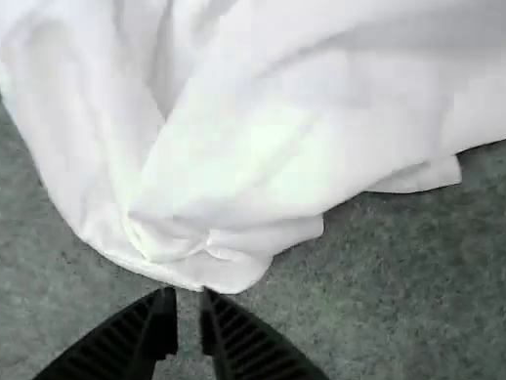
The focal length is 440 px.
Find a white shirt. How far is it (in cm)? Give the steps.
Pixel: (263, 127)
Edge pixels: (27, 147), (475, 147)
Size in pixels = 475 - 27 = 448 px
Physical size: about 19.1 cm
Depth = focal length * physical size / size in pixels = 440 * 19.1 / 448 = 18.8 cm
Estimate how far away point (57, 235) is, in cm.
21.6
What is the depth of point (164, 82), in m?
0.183
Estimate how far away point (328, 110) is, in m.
0.178
